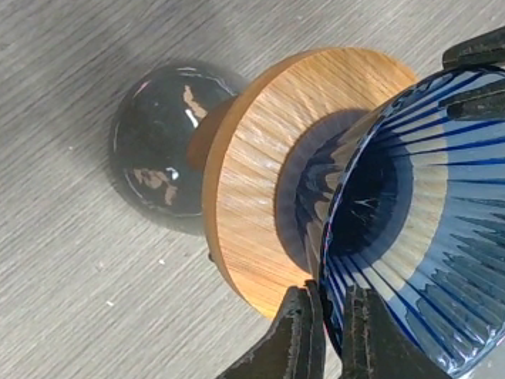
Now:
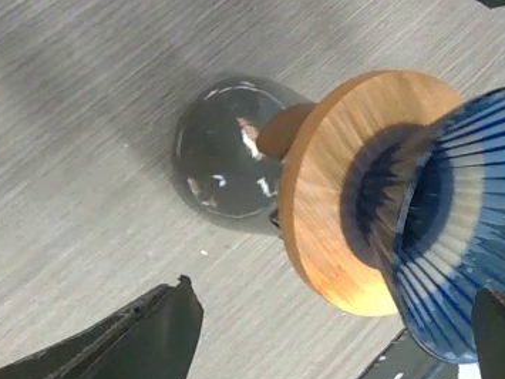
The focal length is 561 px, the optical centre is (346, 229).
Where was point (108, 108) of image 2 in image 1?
[50, 107]
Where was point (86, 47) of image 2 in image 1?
[22, 39]
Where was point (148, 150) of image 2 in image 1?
[97, 152]
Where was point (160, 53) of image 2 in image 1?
[108, 46]
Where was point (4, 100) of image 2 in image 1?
out of view
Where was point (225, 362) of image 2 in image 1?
[188, 376]
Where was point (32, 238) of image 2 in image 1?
out of view
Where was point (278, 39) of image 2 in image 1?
[241, 30]
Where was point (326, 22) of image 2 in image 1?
[294, 12]
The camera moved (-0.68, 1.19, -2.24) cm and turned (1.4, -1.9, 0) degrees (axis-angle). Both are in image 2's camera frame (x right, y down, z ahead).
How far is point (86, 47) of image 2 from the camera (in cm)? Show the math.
In image 1: (22, 39)
Lens distortion: too large to triangulate
Depth by eye ≈ 27.2 cm
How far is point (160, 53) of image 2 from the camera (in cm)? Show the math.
In image 1: (108, 46)
Lens distortion: small
With the camera's turn undone = (108, 46) rotated by (-1.4, 1.9, 0) degrees = (131, 63)
Disparity in x = 131 − 160 = -29 px
Pixels from centre = 131 − 346 = -215 px
Depth = (focal length × move right − pixels from centre × move ahead) ÷ disparity = (561 × (-0.68) − (-215) × (-2.24)) ÷ (-29) = (-381.48 − 481.6) ÷ (-29) = -863.08 ÷ (-29) = 29.8 cm
